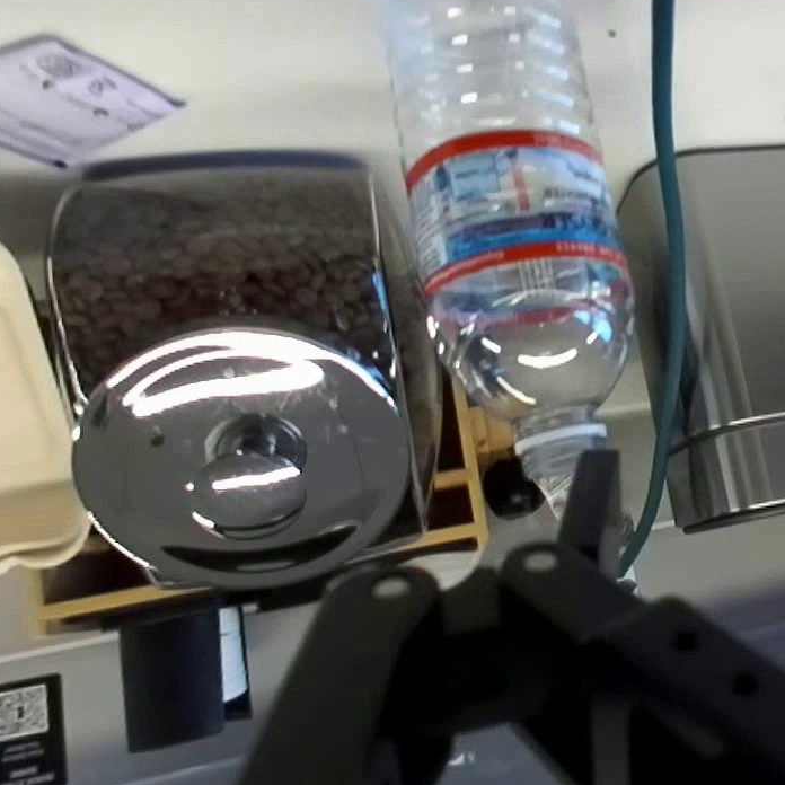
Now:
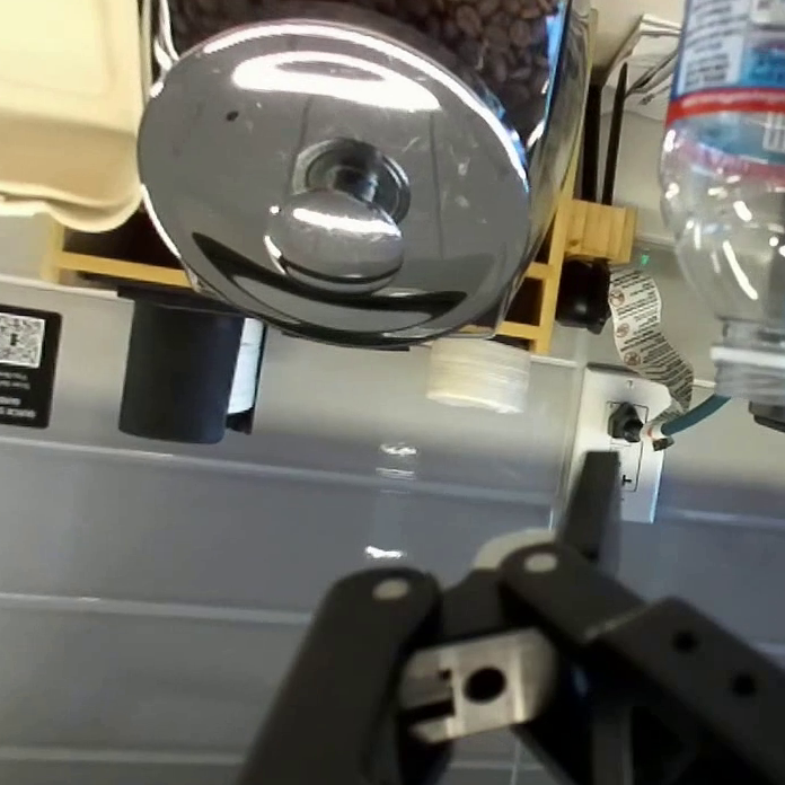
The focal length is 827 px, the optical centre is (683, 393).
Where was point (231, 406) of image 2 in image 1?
[226, 693]
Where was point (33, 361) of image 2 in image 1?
[42, 726]
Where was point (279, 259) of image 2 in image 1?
[214, 528]
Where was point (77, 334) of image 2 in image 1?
[76, 687]
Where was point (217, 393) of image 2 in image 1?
[210, 685]
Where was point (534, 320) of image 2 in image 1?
[469, 519]
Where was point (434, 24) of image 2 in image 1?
[281, 307]
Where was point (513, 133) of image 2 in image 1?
[371, 367]
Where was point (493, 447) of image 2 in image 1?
hidden
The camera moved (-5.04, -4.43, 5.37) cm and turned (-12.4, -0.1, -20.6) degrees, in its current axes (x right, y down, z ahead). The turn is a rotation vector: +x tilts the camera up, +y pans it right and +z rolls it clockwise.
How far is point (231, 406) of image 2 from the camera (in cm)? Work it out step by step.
Match in image 1: (226, 693)
Lens distortion: small
With the camera's turn undone = (226, 693) rotated by (12.4, 0.1, 20.6) degrees = (200, 336)
Parallax in y = 336 - 406 = -70 px
Pixels from centre = 336 - 393 = -57 px
Depth = (focal length * move down - pixels from centre * move ahead) / parallax = (827 * (-4.43) - (-57) * 5.37) / (-70) = (-3663.61 - (-306.09)) / (-70) = -3357.52 / (-70) = 48.0 cm
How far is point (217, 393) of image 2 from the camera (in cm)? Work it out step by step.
Match in image 1: (210, 685)
Lens distortion: small
With the camera's turn undone = (210, 685) rotated by (12.4, 0.1, 20.6) degrees = (186, 323)
Parallax in y = 323 - 393 = -70 px
Pixels from centre = 323 - 393 = -70 px
Depth = (focal length * move down - pixels from centre * move ahead) / parallax = (827 * (-4.43) - (-70) * 5.37) / (-70) = (-3663.61 - (-375.9)) / (-70) = -3287.71 / (-70) = 47.0 cm
